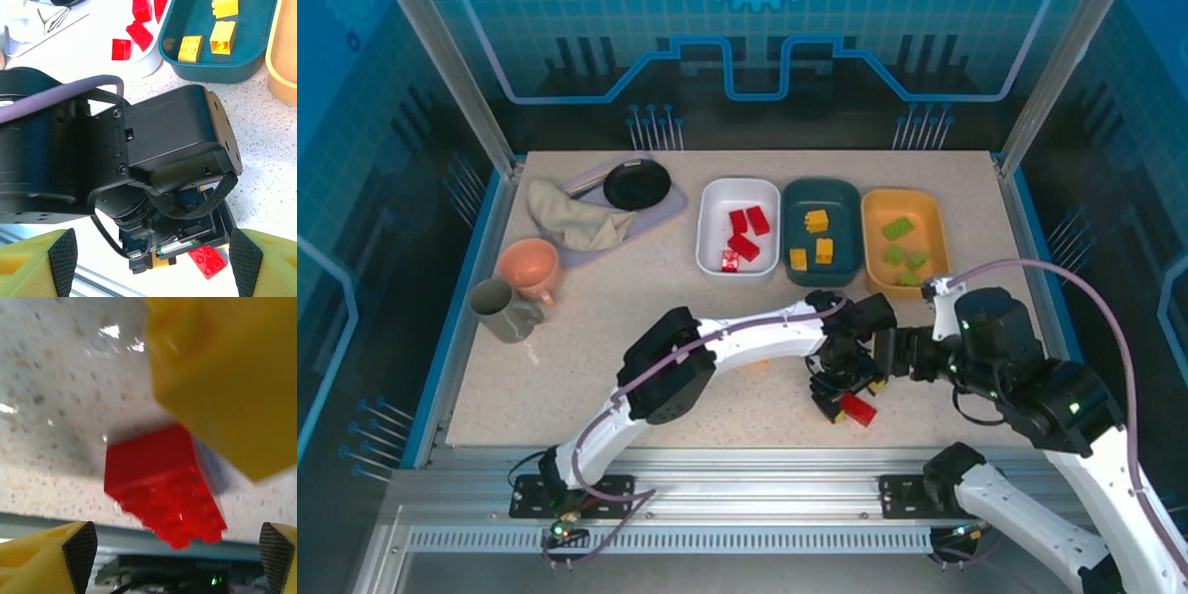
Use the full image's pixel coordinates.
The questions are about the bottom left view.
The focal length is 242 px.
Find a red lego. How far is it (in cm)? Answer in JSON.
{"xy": [162, 486], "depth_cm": 7.8}
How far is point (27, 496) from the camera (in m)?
0.11
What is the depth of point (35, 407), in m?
0.07
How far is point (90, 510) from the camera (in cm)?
12.7
